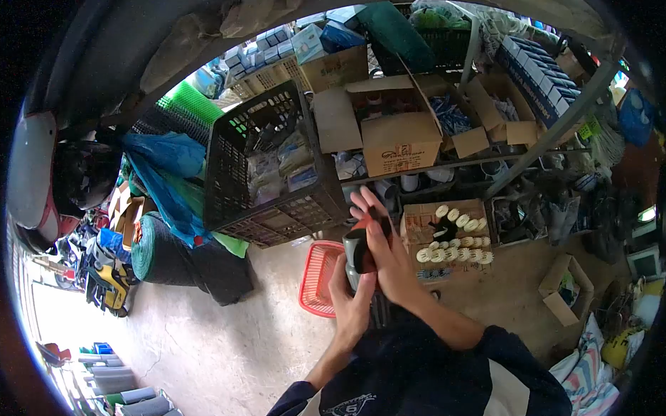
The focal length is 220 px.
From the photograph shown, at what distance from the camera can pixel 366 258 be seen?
25.2cm

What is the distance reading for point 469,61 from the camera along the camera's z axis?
2.040ft

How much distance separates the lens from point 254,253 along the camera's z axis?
162.7 centimetres

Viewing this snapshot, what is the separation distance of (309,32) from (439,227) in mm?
1108

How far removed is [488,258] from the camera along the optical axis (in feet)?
2.669

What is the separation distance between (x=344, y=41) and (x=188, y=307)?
8.018 feet

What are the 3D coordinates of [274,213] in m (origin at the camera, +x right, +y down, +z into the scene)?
(-0.146, 0.013, 0.529)

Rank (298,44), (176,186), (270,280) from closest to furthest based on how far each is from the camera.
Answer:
(176,186), (298,44), (270,280)

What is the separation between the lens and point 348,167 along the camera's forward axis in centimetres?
81.9

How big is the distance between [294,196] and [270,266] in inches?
49.22

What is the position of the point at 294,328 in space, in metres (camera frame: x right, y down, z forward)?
(-0.291, 0.877, 1.408)

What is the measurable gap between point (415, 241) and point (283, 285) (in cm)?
99.4

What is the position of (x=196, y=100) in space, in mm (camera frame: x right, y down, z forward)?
(-1010, -790, 1229)

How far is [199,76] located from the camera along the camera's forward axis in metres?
1.255

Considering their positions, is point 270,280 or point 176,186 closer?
point 176,186

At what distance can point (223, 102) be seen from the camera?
2.062 metres

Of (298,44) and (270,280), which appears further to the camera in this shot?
(270,280)

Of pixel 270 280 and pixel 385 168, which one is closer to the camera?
pixel 385 168

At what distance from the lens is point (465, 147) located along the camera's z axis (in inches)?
23.84

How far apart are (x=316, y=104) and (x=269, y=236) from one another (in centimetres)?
44.5

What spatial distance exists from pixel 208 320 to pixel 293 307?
0.945 m

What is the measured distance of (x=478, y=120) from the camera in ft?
1.988

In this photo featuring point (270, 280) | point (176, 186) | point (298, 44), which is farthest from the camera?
point (270, 280)
